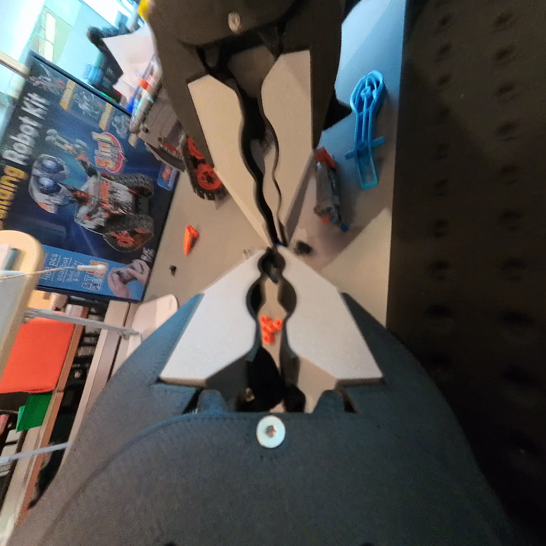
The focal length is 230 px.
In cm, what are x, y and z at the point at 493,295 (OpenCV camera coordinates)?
(9.2, 1.0, 9.5)

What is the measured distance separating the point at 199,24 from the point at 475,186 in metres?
0.147

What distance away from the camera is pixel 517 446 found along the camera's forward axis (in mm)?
81

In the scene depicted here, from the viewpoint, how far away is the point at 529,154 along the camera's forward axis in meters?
0.098

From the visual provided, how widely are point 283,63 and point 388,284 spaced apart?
12.5 cm

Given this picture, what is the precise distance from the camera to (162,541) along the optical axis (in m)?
0.036

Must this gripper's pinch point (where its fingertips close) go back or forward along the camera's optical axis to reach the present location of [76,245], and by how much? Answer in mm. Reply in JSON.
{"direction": "forward", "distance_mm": 209}

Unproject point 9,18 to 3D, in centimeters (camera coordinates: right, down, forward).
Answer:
(-483.0, -465.8, 419.5)

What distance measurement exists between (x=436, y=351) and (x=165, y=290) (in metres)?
0.364

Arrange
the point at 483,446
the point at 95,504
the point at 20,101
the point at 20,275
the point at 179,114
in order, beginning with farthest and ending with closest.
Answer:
the point at 20,101, the point at 20,275, the point at 179,114, the point at 483,446, the point at 95,504

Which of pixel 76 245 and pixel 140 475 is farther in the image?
pixel 76 245

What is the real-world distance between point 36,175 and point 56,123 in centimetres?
8.4

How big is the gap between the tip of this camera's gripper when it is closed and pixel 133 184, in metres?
0.382

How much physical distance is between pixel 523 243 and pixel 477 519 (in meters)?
0.102

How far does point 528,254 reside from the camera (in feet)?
0.299

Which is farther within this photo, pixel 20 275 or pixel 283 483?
pixel 20 275

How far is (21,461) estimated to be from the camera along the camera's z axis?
153.4 cm

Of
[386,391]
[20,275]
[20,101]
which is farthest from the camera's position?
[20,101]

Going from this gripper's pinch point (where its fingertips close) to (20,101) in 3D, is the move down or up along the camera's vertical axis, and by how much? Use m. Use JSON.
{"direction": "up", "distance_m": 0.219}

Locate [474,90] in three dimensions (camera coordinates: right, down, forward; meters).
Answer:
(0.104, -0.094, 0.118)

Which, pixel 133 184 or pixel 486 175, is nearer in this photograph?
pixel 486 175

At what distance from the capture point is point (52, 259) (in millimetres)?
344

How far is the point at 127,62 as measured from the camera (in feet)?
1.299

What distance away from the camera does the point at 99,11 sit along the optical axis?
449.6cm

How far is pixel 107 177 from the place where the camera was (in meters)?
0.381

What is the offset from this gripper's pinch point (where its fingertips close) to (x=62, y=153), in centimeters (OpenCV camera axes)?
(-31.6, -16.3, 19.1)
